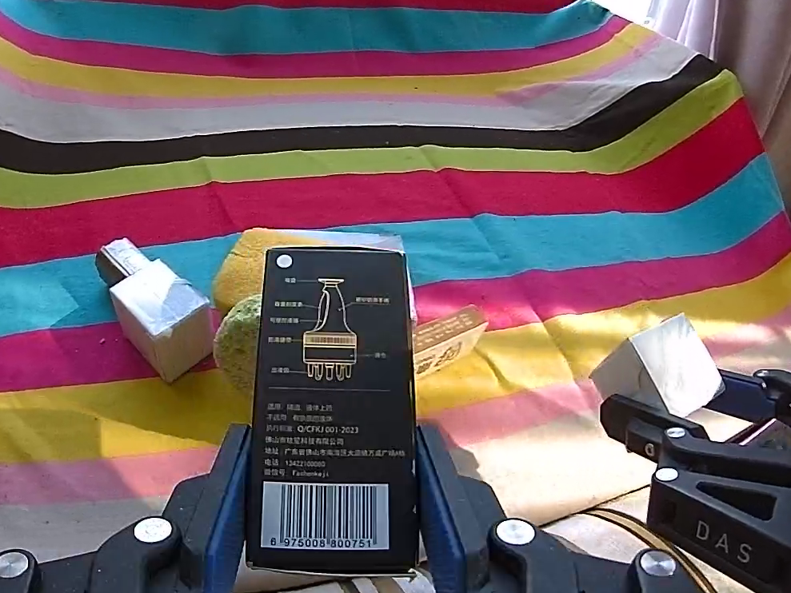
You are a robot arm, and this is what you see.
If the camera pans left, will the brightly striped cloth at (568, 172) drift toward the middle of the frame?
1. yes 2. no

2

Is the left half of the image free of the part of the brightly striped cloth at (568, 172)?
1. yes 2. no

1

